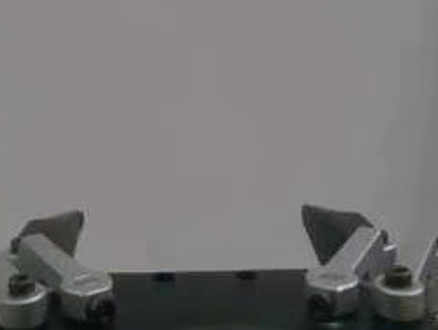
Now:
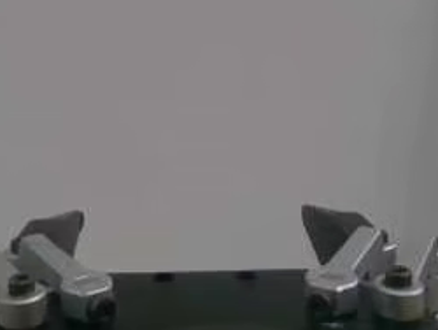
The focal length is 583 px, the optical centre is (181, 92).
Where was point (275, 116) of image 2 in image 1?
[278, 157]
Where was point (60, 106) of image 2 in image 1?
[61, 155]
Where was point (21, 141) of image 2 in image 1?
[23, 193]
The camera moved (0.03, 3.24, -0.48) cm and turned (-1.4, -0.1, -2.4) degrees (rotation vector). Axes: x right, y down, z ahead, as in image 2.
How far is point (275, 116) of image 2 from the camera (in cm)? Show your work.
In image 1: (278, 157)
Lens distortion: small
With the camera's turn undone = (278, 157) rotated by (1.4, 0.1, 2.4) degrees = (276, 147)
Shift in y = 147 - 116 = 31 px
Pixels from centre = 147 - 92 = 55 px
Depth = (focal length × move down - pixels from centre × move ahead) / shift = (583 × 3.24 - 55 × (-0.48)) / 31 = (1888.92 - (-26.4)) / 31 = 1915.32 / 31 = 61.8 cm
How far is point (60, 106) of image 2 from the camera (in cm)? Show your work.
In image 1: (61, 155)
Lens distortion: small
With the camera's turn undone = (61, 155) rotated by (1.4, 0.1, 2.4) degrees = (60, 136)
Shift in y = 136 - 106 = 30 px
Pixels from centre = 136 - 92 = 44 px
Depth = (focal length × move down - pixels from centre × move ahead) / shift = (583 × 3.24 - 44 × (-0.48)) / 30 = (1888.92 - (-21.12)) / 30 = 1910.04 / 30 = 63.7 cm
